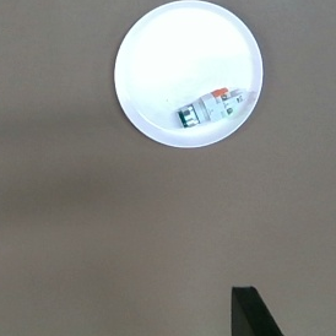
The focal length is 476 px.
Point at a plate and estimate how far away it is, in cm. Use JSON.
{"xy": [175, 56], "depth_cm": 60.3}
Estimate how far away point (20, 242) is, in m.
0.67
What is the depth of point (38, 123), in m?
0.63
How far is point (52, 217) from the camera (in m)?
0.66
